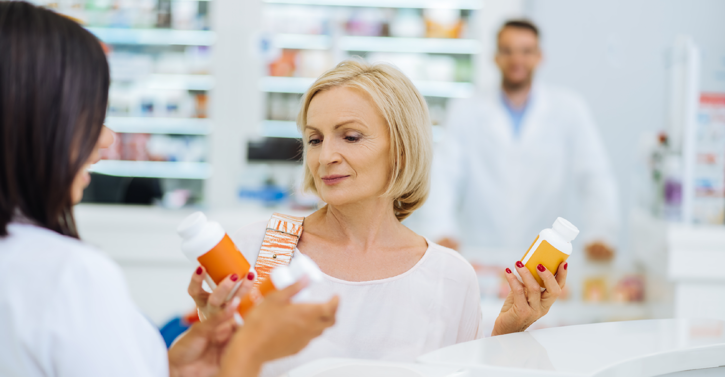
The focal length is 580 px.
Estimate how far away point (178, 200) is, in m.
4.430
